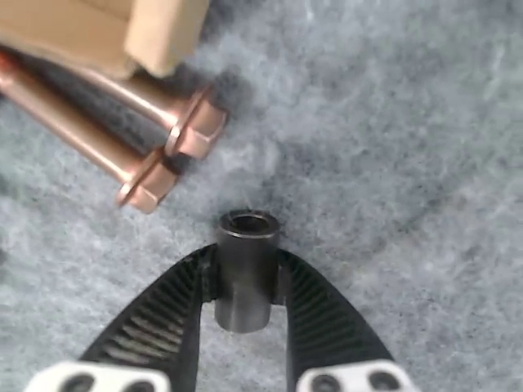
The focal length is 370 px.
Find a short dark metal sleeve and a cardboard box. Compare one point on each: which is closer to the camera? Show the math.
Short dark metal sleeve: at (248, 233), depth ≈ 10.3 cm
Cardboard box: at (99, 40), depth ≈ 6.2 cm
Compare the depths: 6.2 < 10.3
Answer: cardboard box
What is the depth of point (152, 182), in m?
0.095
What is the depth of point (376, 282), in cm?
12.5
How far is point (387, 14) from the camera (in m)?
0.093
